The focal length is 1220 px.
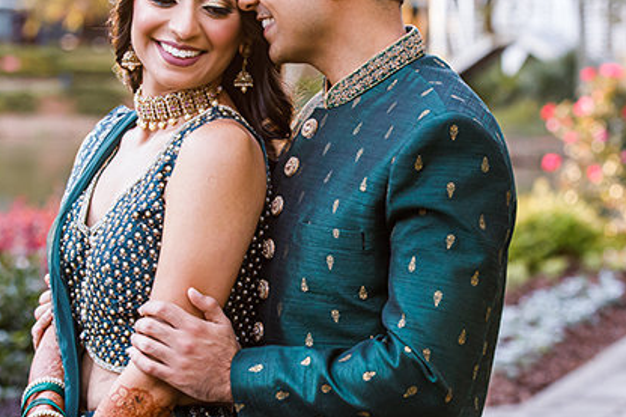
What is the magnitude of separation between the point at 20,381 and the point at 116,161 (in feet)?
11.5

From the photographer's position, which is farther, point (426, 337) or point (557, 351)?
point (557, 351)

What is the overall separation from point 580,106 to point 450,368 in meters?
9.09

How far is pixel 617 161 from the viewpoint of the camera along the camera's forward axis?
396 inches

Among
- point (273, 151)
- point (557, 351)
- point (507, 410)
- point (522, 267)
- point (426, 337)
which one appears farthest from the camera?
point (522, 267)

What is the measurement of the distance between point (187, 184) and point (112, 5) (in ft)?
1.43

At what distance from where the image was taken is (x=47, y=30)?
183ft

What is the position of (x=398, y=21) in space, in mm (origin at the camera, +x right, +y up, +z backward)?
(133, 292, -1897)

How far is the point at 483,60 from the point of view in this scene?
34.4 m

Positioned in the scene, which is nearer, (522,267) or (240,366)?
(240,366)

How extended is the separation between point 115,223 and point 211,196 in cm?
18

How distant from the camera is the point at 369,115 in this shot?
71.9 inches

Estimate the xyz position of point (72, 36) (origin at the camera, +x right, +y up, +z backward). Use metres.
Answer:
(-10.91, 7.81, -55.71)

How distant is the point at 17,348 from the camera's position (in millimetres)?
5458

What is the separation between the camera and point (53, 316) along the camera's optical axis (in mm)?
2068

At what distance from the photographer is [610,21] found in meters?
26.6

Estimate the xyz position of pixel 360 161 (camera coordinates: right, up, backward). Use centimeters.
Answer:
(7, 7, -178)

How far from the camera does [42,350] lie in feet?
6.81

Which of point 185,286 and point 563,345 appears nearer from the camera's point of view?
point 185,286

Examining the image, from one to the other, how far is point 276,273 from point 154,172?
0.24 meters

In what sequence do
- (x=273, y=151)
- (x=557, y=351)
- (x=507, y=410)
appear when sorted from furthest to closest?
(x=557, y=351) → (x=507, y=410) → (x=273, y=151)

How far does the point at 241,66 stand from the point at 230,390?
0.56 m

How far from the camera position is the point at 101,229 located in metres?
1.92
